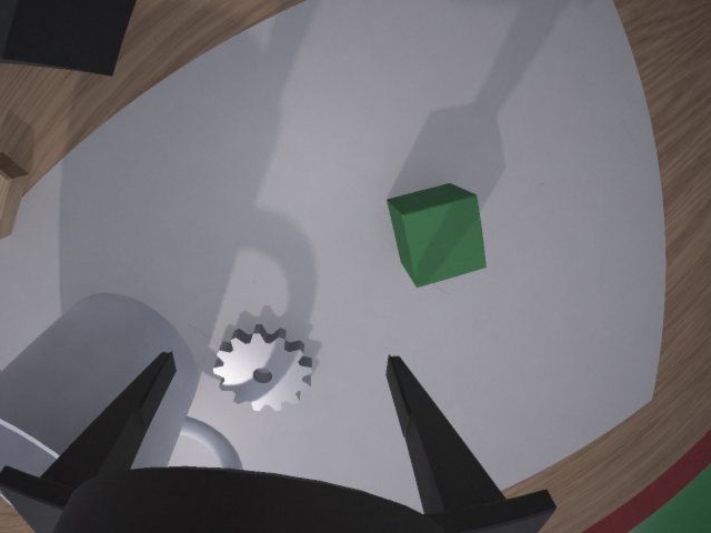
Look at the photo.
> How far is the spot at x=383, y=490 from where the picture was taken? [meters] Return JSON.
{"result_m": 0.216}
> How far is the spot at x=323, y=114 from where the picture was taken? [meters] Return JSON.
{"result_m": 0.132}
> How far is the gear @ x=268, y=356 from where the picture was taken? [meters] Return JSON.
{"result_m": 0.158}
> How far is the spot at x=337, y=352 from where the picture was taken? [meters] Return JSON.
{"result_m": 0.170}
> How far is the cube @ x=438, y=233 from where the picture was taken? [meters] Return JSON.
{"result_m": 0.124}
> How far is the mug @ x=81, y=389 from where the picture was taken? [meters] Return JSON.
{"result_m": 0.093}
